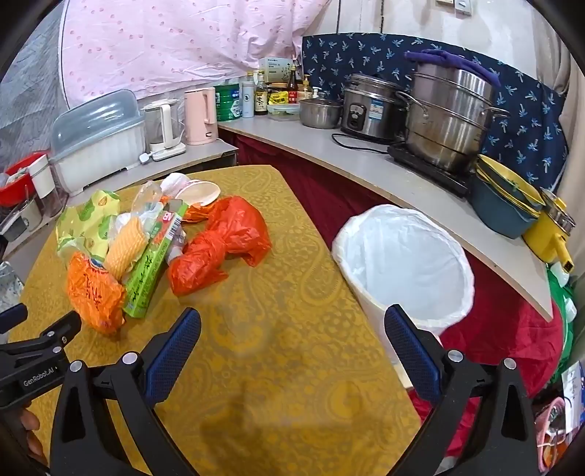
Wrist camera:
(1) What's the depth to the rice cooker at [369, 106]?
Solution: I'd estimate 678 millimeters.
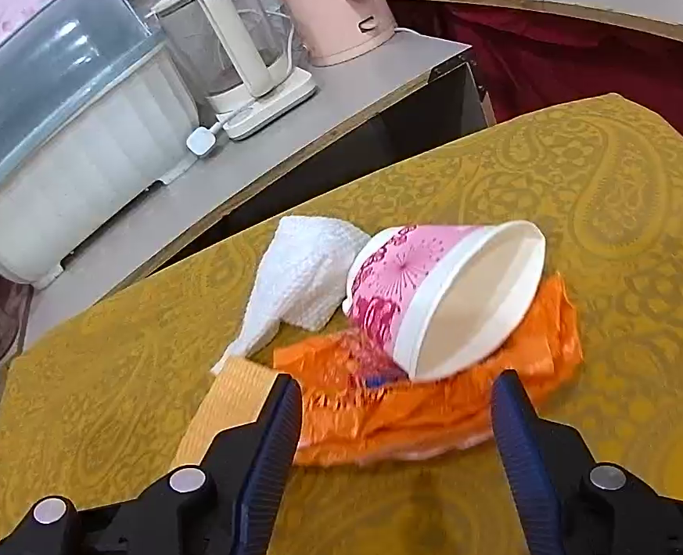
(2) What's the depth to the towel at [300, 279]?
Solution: I'd estimate 255 millimeters.
